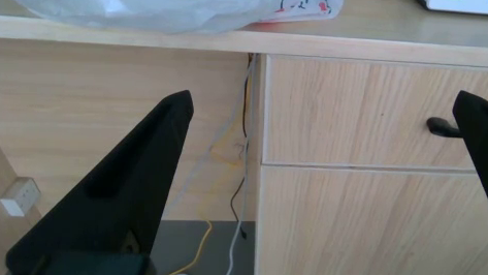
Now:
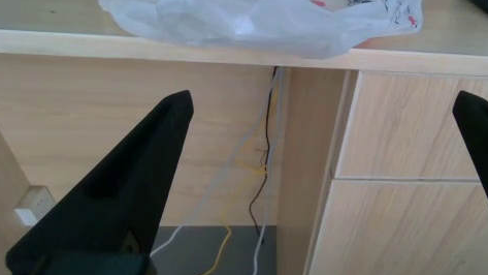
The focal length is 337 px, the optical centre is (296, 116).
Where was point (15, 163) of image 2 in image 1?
[0, 154]
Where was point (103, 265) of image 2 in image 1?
on the gripper
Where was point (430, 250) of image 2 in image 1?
[375, 241]
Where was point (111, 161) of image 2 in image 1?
on the gripper
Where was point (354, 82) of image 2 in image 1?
[265, 66]
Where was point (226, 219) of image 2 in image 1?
[207, 214]
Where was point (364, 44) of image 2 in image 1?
[266, 28]
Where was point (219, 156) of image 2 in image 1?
[198, 150]
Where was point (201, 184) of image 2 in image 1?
[182, 178]
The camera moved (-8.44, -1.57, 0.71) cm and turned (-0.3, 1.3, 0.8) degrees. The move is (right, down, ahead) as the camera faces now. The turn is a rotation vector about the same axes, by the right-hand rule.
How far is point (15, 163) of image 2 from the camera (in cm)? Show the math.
Same point in image 1: (0, 154)
Lens distortion: small
With the camera's turn undone = (0, 154) rotated by (0.3, -1.3, -0.8) degrees = (-13, 157)
Shift in x = -13 - 15 = -28 px
Pixels from centre = -13 - 296 = -309 px
Depth = (focal length * move right - pixels from centre * move ahead) / shift = (337 * (-8.44) - (-309) * 0.71) / (-28) = (-2844.28 - (-219.39)) / (-28) = -2624.89 / (-28) = 93.7 cm
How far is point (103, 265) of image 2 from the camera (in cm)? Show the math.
Same point in image 1: it moves with the camera, so can't triangulate
Depth by eye ~ 6.3 cm
